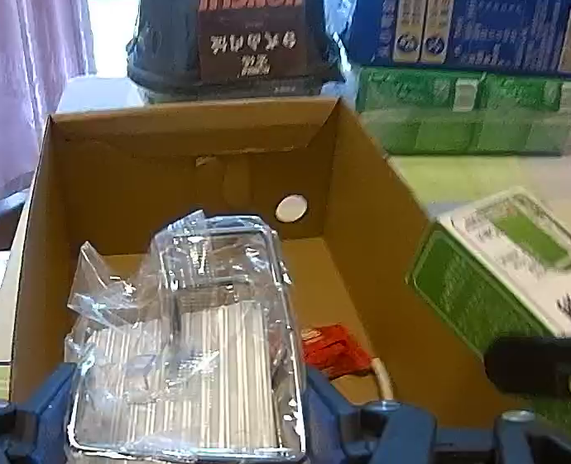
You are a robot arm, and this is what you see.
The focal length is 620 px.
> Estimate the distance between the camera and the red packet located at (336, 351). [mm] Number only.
404
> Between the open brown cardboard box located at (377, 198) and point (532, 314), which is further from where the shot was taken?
open brown cardboard box located at (377, 198)
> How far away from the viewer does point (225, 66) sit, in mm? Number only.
541
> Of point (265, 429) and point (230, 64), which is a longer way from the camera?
point (230, 64)
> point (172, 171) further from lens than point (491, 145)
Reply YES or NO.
NO
